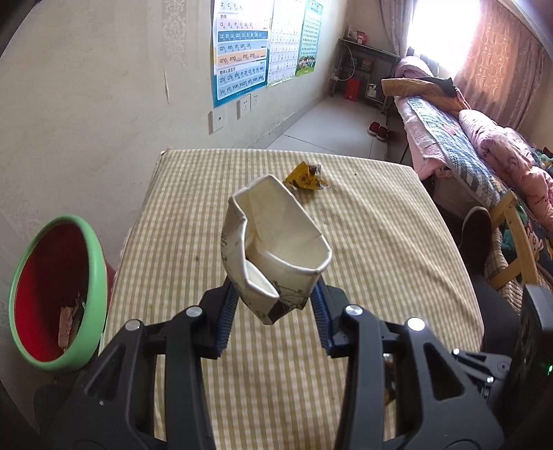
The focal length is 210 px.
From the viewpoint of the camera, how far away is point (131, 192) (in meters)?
0.496

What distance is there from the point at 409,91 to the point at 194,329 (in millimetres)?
1710

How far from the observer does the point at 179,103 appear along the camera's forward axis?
20.30 inches

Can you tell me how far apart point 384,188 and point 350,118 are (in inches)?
66.28

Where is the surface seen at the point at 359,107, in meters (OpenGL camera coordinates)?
(0.936, 1.217, -2.007)

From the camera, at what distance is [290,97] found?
122.8cm

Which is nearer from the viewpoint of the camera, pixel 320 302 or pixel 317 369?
pixel 320 302

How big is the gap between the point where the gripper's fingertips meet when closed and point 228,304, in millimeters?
49

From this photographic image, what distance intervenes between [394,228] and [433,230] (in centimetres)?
9.4

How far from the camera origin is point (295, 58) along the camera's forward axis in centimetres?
102.9

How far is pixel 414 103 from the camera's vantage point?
951mm

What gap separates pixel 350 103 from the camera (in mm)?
2060

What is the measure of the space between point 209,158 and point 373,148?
138.0cm

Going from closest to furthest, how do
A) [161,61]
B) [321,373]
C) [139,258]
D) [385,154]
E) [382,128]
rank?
[321,373]
[139,258]
[161,61]
[385,154]
[382,128]

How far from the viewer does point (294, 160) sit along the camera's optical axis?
1.267ft

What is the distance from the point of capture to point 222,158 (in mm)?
373

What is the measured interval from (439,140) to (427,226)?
1.387 feet

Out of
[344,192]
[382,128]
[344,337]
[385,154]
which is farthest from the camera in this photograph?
[382,128]

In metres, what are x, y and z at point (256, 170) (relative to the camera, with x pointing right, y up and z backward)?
(-0.031, 0.080, -0.358)

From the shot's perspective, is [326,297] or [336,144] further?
[336,144]

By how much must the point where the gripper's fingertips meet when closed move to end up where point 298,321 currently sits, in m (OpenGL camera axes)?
(0.025, -0.075, -0.075)

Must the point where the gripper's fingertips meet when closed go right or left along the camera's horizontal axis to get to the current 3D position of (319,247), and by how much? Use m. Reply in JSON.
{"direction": "right", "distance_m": 0.020}

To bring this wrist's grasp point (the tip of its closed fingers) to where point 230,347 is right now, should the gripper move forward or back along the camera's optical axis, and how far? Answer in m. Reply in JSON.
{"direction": "forward", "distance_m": 0.050}

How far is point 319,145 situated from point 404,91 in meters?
0.797

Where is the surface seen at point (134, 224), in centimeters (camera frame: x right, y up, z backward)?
(-20.6, -1.0, -26.6)

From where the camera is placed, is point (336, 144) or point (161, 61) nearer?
point (161, 61)

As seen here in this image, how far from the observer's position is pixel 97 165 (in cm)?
35.7
